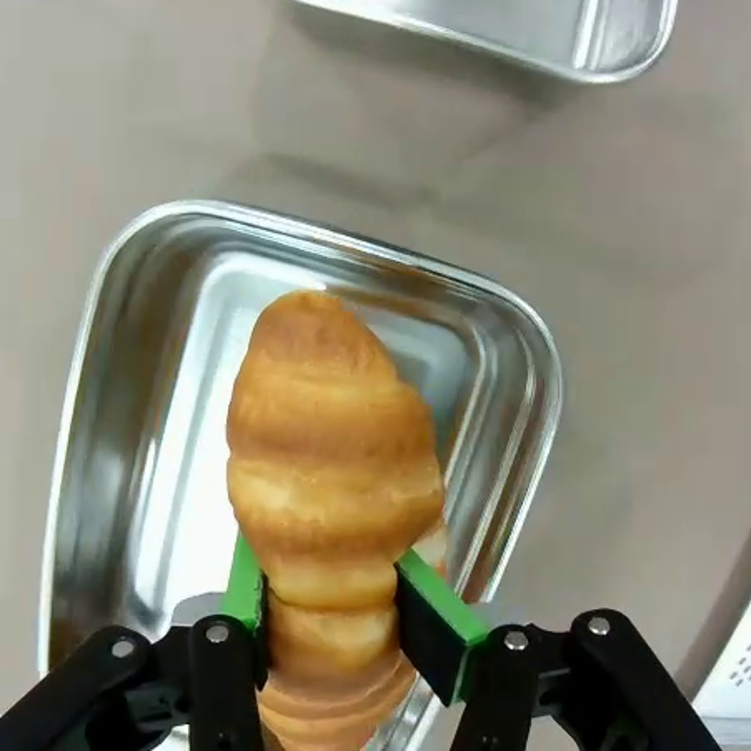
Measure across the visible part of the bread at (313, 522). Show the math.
Real span ≈ 4.3 cm
Endpoints: (243, 533), (442, 504)
Span in pixels = √((442 − 243)² + (533 − 504)²) = 201 px
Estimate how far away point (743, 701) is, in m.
0.220
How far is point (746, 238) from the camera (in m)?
0.188
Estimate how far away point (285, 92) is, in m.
0.191
